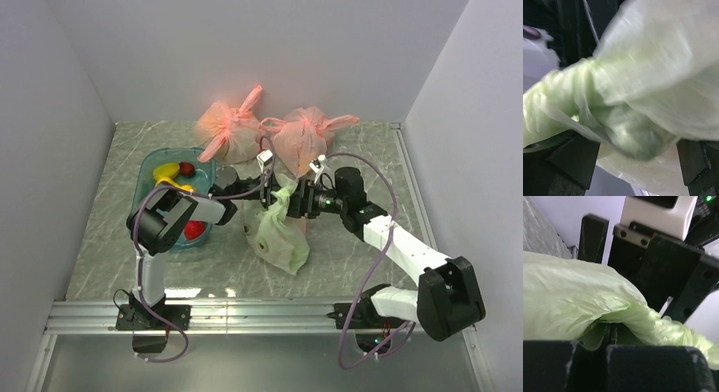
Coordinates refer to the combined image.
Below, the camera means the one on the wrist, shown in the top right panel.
Q: Q: lateral offset of the twisted knot located at (x=628, y=136) from the end effector's fingertips. I need it in centimetres.
A: left by 0.3 cm
